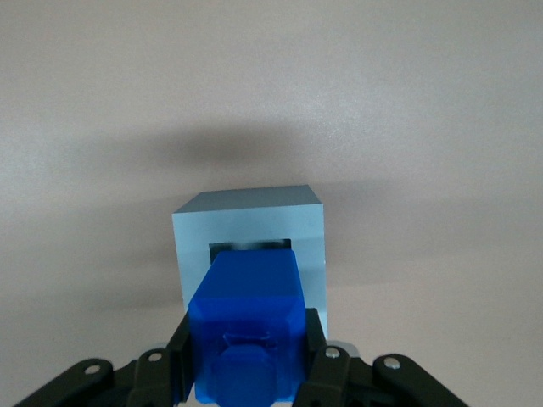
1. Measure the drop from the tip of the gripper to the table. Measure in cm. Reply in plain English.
To bring its tips level with the table, the hand must descend 12.7 centimeters.
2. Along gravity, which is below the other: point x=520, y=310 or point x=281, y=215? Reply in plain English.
The one that's lower is point x=520, y=310.
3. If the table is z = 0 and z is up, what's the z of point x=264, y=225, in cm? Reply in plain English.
Point x=264, y=225 is 7.3 centimeters above the table.
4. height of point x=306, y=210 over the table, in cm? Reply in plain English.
Relative to the table, the height of point x=306, y=210 is 7.3 centimeters.
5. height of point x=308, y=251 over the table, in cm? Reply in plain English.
Measured up from the table, point x=308, y=251 is at 7.2 centimeters.
